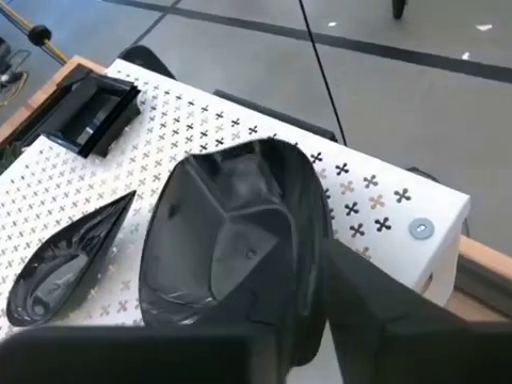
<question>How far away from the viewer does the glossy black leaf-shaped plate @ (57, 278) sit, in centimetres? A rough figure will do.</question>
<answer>20</answer>
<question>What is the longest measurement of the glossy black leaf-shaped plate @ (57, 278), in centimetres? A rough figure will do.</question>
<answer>9</answer>
